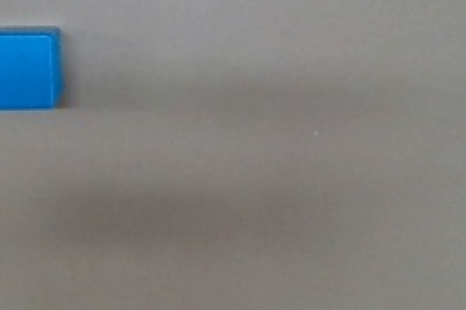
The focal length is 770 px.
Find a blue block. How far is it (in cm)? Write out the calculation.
Position in the image: (14, 60)
Edge pixels: (18, 28), (18, 109)
Apparent size = 109 − 28 = 81 px
Real size ≈ 5.2 cm
Distance = focal length × real size ÷ apparent size = 770 × 5.2 ÷ 81 = 49.4 cm
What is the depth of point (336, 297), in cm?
57.2
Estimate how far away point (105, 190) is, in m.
0.555
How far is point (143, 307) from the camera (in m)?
0.573
